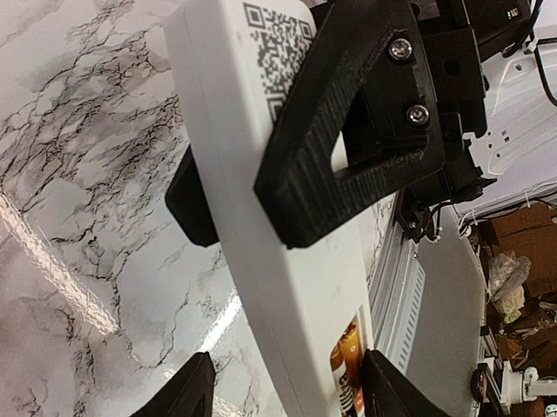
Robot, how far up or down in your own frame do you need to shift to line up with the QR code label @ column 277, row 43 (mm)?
96 mm up.

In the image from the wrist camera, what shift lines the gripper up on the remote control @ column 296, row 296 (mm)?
1 mm to the right, 48 mm up.

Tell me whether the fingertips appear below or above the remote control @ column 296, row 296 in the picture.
Below.

